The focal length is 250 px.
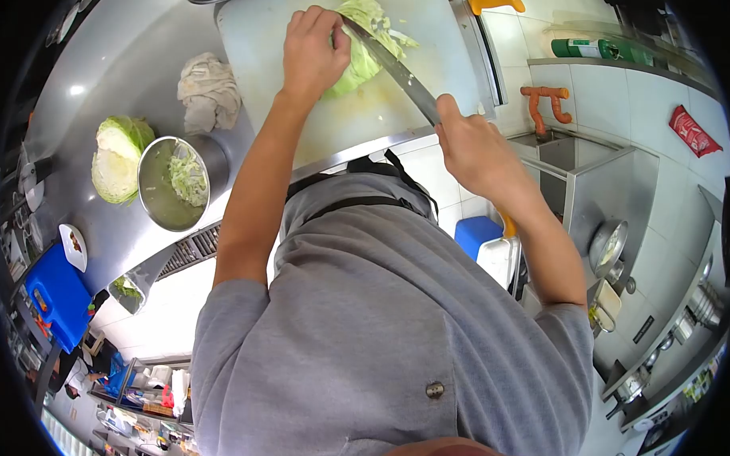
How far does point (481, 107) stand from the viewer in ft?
1.309

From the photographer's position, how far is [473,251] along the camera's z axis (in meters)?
1.314

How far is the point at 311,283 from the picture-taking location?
0.735ft

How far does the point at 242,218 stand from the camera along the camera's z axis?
25.9 cm

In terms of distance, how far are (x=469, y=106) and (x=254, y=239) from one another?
41.9cm

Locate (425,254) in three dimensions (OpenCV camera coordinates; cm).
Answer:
(6.6, 2.9, 26.0)

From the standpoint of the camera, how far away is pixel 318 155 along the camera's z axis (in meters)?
0.373

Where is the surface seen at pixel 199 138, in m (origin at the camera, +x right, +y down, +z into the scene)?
(-0.301, -0.163, 0.349)

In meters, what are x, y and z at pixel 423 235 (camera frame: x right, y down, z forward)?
(0.074, 0.009, 0.302)

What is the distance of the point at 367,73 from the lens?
0.286 m

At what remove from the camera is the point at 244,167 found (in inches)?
10.57

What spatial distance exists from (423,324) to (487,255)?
1.284 metres

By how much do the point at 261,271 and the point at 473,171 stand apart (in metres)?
0.264

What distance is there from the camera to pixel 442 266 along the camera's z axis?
23.8 centimetres

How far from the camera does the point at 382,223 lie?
31.1 cm
